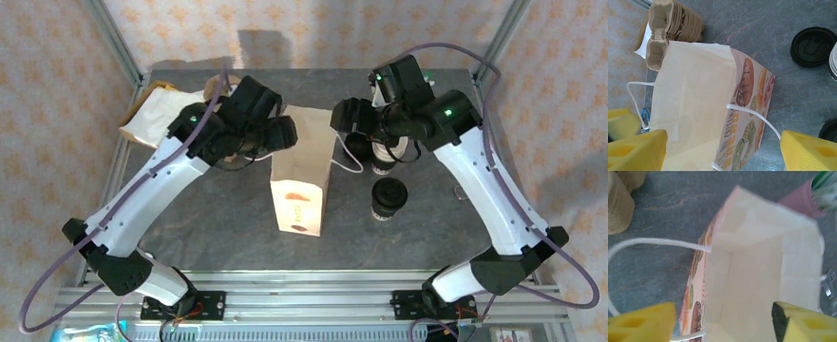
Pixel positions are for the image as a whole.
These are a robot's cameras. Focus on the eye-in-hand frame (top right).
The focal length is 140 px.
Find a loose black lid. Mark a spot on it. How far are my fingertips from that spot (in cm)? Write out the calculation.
Where the fingertips would meet: at (724, 136), depth ≈ 9.3 cm
Loose black lid: at (813, 46), depth ≈ 32.3 cm
Ahead = object depth - fingertip depth = 32.3 - 9.3 = 23.0 cm
Right of the fingertips ≈ 21.0 cm
Down from the fingertips ≈ -12.4 cm
Distance = √(ahead² + right² + down²) = √(23.0² + 21.0² + (-12.4)²) = 33.5 cm
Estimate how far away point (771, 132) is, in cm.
38.3
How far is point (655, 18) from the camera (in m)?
0.431
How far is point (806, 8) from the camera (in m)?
0.365
